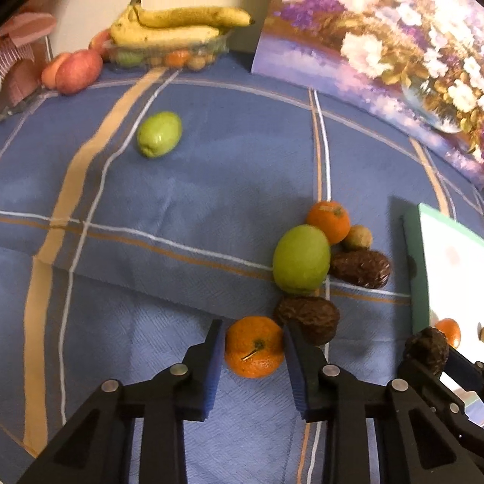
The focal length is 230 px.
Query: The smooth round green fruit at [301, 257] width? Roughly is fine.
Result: 39 mm
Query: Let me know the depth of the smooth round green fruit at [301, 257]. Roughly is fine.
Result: 143 mm
